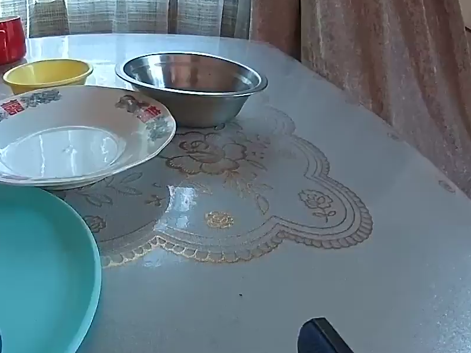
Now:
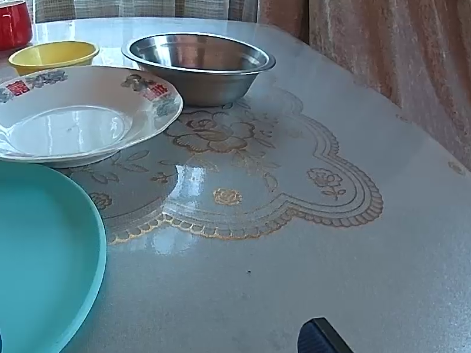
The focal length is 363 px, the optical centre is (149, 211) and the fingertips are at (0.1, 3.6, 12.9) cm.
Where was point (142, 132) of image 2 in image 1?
[135, 155]
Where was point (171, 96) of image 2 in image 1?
[164, 119]
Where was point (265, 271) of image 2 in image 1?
[257, 293]
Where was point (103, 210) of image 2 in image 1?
[97, 233]
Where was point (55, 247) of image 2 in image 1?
[50, 270]
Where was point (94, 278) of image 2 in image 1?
[90, 301]
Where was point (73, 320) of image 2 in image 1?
[69, 344]
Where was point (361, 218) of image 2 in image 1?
[351, 239]
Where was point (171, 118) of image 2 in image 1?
[164, 141]
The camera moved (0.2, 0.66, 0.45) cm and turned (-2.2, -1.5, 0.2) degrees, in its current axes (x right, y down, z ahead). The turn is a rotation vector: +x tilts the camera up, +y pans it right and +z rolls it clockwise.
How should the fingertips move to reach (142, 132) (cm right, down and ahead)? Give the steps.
Match in image 1: (135, 155)
Lens distortion: small
Corrected for the turn = (135, 155) rotated by (2.2, 1.5, -0.2) degrees = (144, 141)
Disparity in y = 141 - 132 = 9 px, too small to triangulate
Depth by eye ≈ 29.0 cm
Right of the camera = (x - centre x) * depth / focal length = (142 - 149) * 29.0 / 363 = -0.6 cm
Down from the camera = (y - centre y) * depth / focal length = (132 - 211) * 29.0 / 363 = -6.3 cm
Offset = (right, down, depth) - fingertips = (-0.6, -6.3, 29.0) - (0.1, 3.6, 12.9) = (-0.7, -9.9, 16.1) cm
Between the fingers? no
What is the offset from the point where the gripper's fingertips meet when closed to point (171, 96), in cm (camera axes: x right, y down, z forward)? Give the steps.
Match in image 1: (164, 119)
Lens distortion: small
Corrected for the turn = (164, 119) rotated by (2.2, 1.5, -0.2) degrees = (173, 104)
Disparity in y = 104 - 96 = 8 px, too small to triangulate
Depth by eye ≈ 31.2 cm
Right of the camera ≈ 2.0 cm
Down from the camera ≈ -10.3 cm
Offset = (right, down, depth) - fingertips = (2.0, -10.3, 31.2) - (0.1, 3.6, 12.9) = (1.9, -13.9, 18.3) cm
Between the fingers? no
